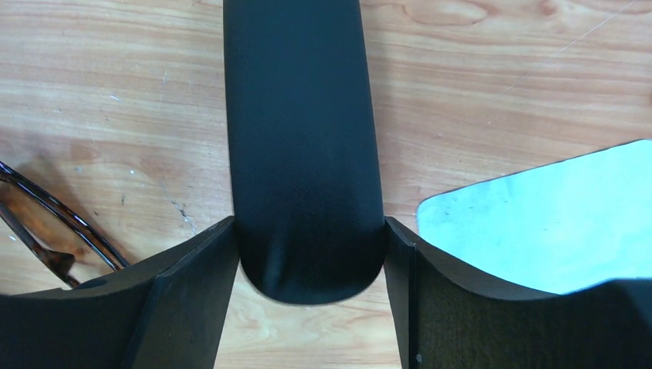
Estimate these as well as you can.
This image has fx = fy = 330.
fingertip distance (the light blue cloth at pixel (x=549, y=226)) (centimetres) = 14
